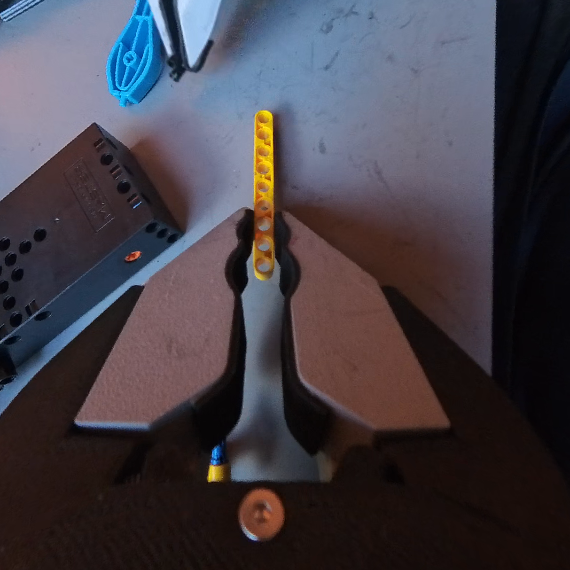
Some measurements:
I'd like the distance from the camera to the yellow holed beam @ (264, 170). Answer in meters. Its depth is about 0.151 m.
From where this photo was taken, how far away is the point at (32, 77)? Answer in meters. About 0.195 m.
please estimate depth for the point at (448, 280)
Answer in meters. Somewhere near 0.137 m.
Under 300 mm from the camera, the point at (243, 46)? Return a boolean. true
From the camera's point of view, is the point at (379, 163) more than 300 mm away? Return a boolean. false
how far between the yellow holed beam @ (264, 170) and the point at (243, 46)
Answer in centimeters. My estimate is 6.9 cm.
